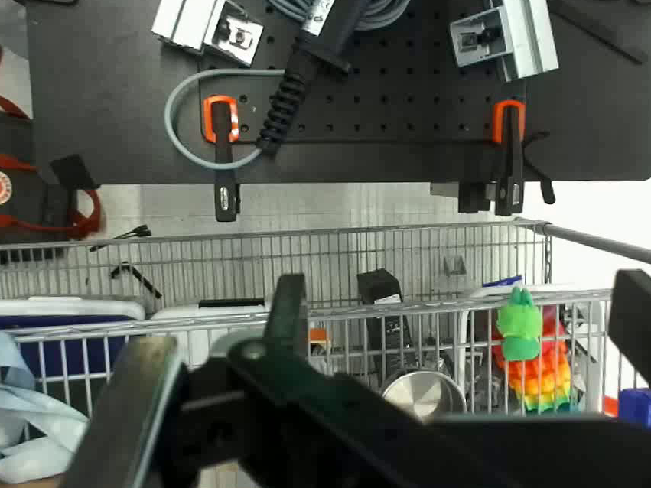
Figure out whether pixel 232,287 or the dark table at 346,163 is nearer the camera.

Should be the dark table at 346,163.

